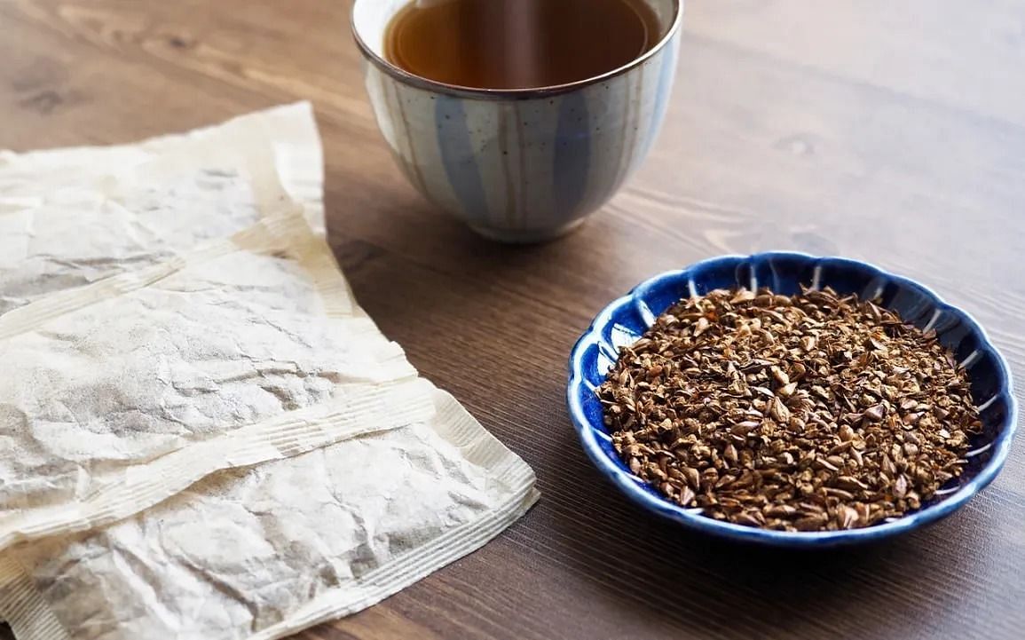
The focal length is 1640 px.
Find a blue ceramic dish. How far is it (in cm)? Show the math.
Location: (786, 280)
Edges: (571, 360), (1013, 400)
Apparent size = sqrt((1013 - 571)**2 + (400 - 360)**2) = 444 px
Physical size ~ 10.5 cm
Distance from the camera = focal length * physical size / apparent size = 1640 * 10.5 / 444 = 38.8 cm
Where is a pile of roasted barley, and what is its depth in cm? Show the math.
Location: (788, 408)
Edges: (597, 393), (979, 423)
Apparent size = sqrt((979 - 597)**2 + (423 - 393)**2) = 383 px
Physical size ~ 8.6 cm
Distance from the camera = focal length * physical size / apparent size = 1640 * 8.6 / 383 = 36.8 cm
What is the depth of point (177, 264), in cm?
41.5
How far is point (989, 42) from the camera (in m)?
0.51
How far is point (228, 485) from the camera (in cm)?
36.5
